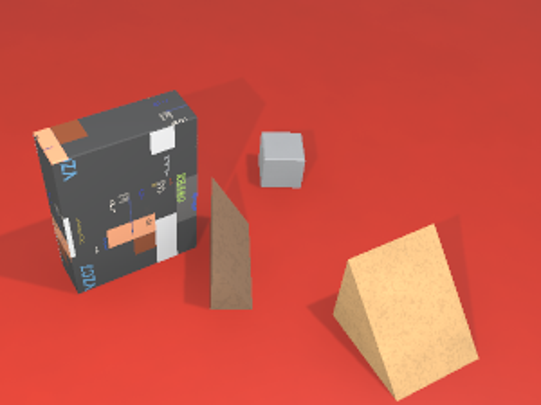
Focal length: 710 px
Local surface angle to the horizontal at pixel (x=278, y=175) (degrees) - 90 deg
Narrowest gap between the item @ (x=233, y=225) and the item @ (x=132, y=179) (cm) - 1.0 cm
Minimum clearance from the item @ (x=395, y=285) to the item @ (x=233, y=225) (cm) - 5.6 cm
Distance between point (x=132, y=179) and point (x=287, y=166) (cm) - 15.3 cm
